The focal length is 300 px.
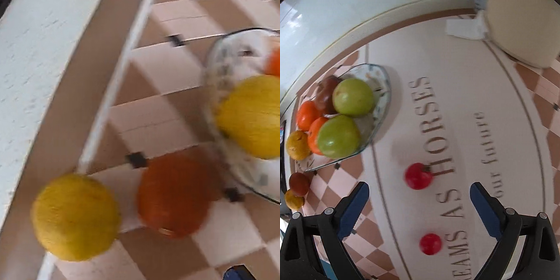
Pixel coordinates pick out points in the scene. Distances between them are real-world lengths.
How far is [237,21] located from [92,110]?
0.605 ft

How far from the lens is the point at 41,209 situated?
0.568 ft

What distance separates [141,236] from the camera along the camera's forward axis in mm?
221

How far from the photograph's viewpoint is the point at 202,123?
9.90 inches

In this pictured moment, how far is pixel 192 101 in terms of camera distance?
25.6cm

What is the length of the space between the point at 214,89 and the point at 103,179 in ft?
0.381

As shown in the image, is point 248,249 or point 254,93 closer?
point 254,93

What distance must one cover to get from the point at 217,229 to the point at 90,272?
0.355 feet

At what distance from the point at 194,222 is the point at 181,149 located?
0.071 metres

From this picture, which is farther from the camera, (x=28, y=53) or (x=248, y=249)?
(x=28, y=53)

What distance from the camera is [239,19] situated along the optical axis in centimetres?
29.0

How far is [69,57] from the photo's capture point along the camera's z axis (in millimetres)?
255

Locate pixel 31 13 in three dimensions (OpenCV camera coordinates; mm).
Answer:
(-104, -132, 266)

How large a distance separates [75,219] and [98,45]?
16.3 centimetres

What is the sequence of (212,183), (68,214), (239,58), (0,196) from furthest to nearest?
(239,58)
(212,183)
(0,196)
(68,214)

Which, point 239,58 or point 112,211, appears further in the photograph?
point 239,58

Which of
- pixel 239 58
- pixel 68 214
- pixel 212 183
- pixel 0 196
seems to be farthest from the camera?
pixel 239 58

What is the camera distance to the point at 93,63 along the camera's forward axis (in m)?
0.255

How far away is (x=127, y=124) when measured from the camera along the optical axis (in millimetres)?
243

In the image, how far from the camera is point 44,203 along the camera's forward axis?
17.3cm

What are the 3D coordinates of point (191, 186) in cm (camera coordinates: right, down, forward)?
(3.3, 3.0, 18.7)

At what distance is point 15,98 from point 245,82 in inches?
7.40

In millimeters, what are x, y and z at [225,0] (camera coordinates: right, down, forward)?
(98, -157, 296)
